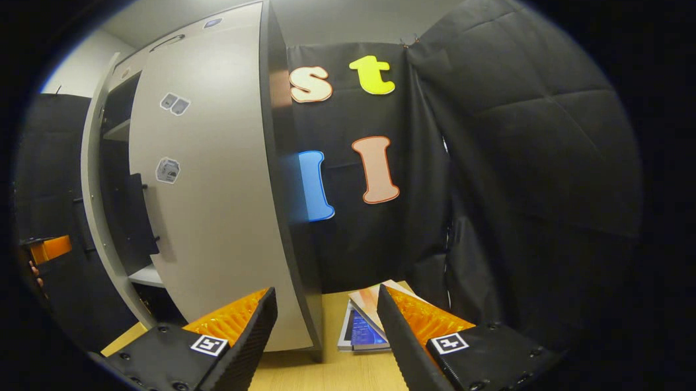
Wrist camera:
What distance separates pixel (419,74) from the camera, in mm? Roughly 833 millimetres.
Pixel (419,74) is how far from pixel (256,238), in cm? Roughly 105.1 centimetres.
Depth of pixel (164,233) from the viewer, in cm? Roughly 22.9 centimetres.
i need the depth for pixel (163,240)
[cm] Roughly 22.8 centimetres.
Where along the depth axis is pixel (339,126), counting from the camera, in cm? Roughly 78.8 centimetres.
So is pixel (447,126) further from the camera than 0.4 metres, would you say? Yes.
